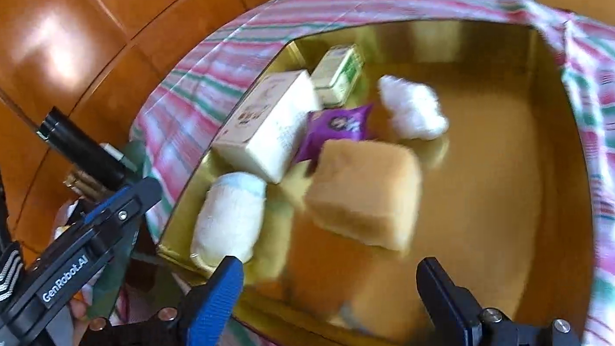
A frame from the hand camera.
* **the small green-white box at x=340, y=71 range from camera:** 0.25 meters
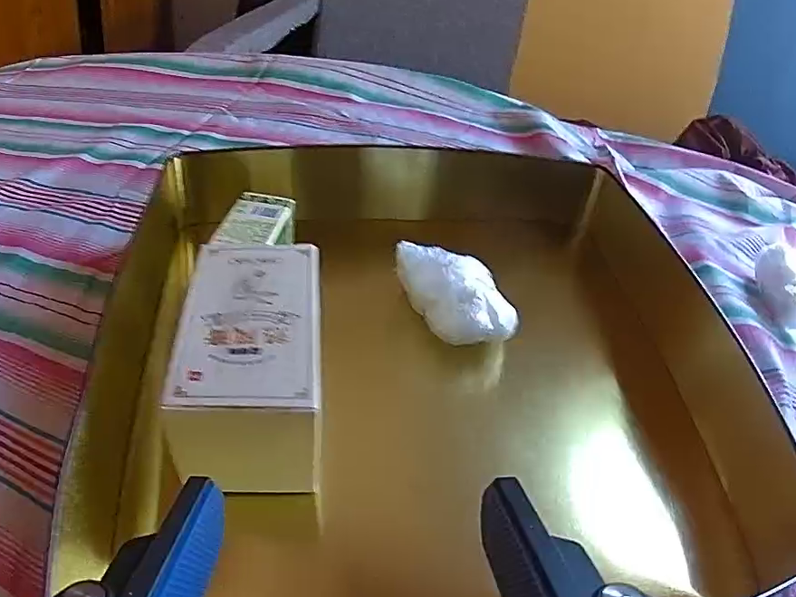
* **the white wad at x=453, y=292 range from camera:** 0.26 meters
